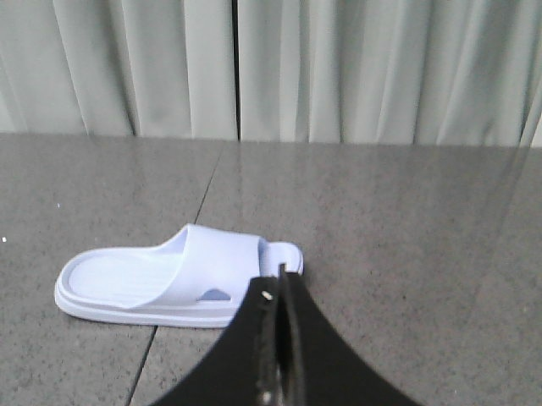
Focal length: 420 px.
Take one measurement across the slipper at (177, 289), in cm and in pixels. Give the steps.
Actual size ≈ 9.8 cm
Edges: (176, 326), (180, 231)
Apparent size = sqrt((180 - 176)^2 + (326 - 231)^2) = 95 px
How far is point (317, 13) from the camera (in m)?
0.660
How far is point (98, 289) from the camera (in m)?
0.394
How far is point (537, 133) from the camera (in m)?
0.752
